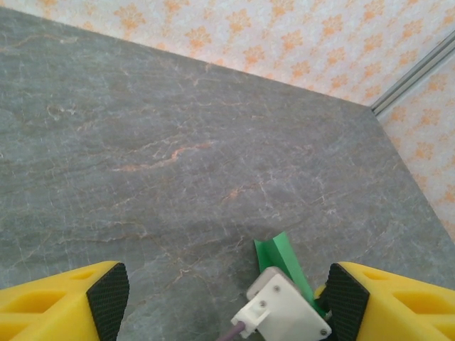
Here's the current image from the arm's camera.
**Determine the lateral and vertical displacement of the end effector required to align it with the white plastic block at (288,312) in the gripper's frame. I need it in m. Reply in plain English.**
Aligning the claw with the white plastic block at (288,312) in the gripper's frame takes 0.056 metres right and 0.152 metres down.

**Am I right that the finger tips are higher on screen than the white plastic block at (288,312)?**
Yes.

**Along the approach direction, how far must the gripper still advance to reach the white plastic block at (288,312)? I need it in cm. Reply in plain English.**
Along the tool axis, the white plastic block at (288,312) sits beyond the tool tip by 10.1 centimetres.

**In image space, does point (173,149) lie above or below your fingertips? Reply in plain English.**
In the image, point (173,149) is above the fingertips.

